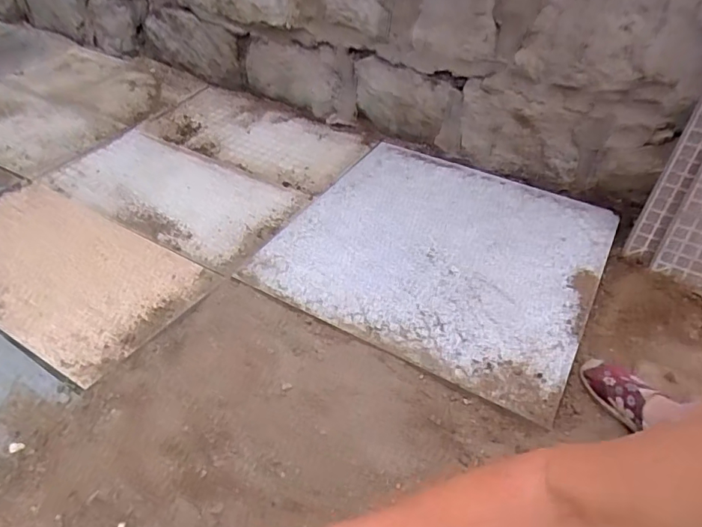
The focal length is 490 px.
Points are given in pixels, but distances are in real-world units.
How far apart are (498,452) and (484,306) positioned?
27.8 centimetres

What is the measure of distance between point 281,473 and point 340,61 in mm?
1079

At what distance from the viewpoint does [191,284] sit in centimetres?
94.3

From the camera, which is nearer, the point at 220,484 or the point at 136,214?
the point at 220,484

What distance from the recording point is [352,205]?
1145 millimetres

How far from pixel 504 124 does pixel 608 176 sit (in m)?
0.270

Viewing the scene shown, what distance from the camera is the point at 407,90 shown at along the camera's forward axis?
128.6 cm

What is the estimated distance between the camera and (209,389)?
76.8 cm

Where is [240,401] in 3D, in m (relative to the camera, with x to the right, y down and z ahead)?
(-0.169, 0.211, 0.754)

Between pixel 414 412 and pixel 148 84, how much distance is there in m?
1.417

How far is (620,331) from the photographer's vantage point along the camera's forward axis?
0.918m

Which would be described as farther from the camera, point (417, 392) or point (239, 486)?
point (417, 392)

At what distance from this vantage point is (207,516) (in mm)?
631

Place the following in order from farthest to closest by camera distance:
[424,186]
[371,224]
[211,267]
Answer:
1. [424,186]
2. [371,224]
3. [211,267]

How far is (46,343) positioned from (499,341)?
2.497ft

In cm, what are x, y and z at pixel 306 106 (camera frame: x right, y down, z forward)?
(-13.5, -47.4, 149.1)

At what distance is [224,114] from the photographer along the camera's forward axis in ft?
4.887

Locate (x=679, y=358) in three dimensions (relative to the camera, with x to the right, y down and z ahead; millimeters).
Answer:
(587, 169, 882)

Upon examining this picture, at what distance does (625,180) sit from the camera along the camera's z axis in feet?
3.768

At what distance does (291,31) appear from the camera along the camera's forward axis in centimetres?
138.7

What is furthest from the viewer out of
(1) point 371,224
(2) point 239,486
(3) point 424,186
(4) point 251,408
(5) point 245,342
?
(3) point 424,186

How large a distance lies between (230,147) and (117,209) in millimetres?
358

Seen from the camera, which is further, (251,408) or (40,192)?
(40,192)
